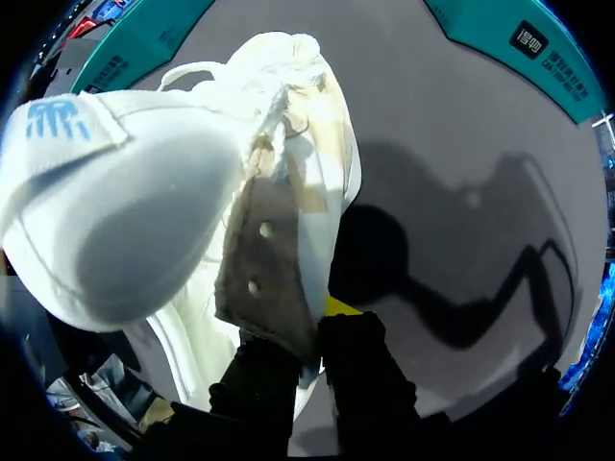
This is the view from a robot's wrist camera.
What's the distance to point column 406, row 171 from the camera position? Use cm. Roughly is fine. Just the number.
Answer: 14
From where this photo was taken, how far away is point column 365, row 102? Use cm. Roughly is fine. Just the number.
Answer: 15
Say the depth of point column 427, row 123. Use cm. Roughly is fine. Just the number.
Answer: 14
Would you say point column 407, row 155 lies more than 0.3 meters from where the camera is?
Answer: No.
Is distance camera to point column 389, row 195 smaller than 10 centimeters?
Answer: No.
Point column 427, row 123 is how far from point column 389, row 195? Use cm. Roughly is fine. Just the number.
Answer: 7
